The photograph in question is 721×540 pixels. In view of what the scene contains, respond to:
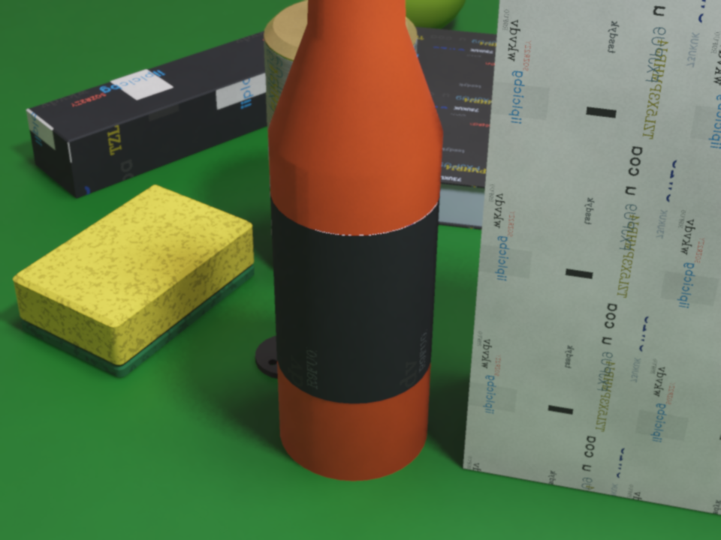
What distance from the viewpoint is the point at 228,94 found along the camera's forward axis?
2.231ft

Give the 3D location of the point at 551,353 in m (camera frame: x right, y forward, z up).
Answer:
(0.068, 0.445, -0.030)

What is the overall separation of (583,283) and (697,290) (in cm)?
3.7

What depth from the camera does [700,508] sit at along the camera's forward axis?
470 mm

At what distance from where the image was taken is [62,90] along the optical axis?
744 millimetres

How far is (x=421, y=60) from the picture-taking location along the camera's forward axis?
2.374 feet

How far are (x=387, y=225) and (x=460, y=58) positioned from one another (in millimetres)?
333

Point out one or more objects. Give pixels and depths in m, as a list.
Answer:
- box (151,117): 0.653 m

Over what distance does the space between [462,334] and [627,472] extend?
4.51 inches

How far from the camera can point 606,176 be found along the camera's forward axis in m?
0.399

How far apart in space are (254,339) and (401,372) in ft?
0.374

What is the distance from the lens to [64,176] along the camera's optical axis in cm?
64.6

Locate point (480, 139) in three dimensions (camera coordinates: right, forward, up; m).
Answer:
(0.062, 0.649, 0.068)

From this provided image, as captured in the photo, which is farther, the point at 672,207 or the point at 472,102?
the point at 472,102

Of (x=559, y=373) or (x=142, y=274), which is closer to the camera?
(x=559, y=373)

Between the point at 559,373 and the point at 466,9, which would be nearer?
the point at 559,373

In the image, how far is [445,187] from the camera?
618 mm

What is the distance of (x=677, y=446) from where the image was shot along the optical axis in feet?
1.495
